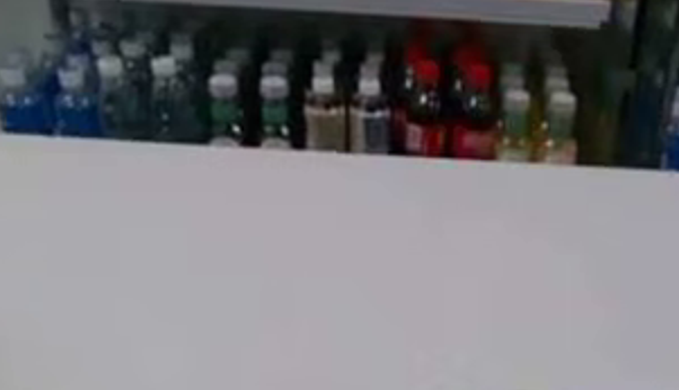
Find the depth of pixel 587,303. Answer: 28.8 centimeters
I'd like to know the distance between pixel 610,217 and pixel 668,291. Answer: 6.3 centimeters
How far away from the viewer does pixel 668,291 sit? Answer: 29.4 centimeters
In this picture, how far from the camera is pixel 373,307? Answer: 29.1 centimeters
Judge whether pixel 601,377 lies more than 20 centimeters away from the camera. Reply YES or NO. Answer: YES
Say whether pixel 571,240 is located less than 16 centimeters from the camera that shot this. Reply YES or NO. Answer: NO
